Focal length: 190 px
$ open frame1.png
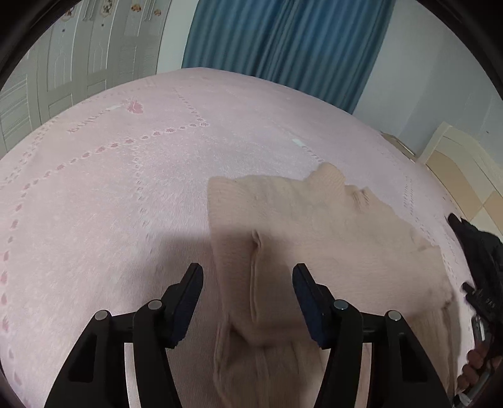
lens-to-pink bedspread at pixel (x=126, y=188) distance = 184 millimetres
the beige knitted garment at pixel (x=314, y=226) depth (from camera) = 197 millimetres
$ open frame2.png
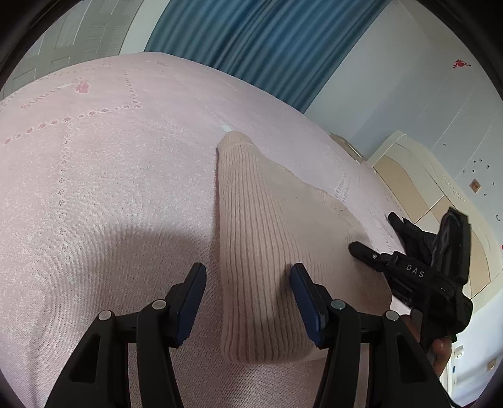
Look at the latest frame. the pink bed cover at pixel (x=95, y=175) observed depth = 158 millimetres
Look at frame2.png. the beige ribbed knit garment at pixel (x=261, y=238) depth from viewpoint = 147 millimetres
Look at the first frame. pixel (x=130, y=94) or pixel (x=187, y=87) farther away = pixel (x=187, y=87)
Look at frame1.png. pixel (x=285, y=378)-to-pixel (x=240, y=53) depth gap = 1320 millimetres
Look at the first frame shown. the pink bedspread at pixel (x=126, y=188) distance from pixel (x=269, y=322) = 196 millimetres
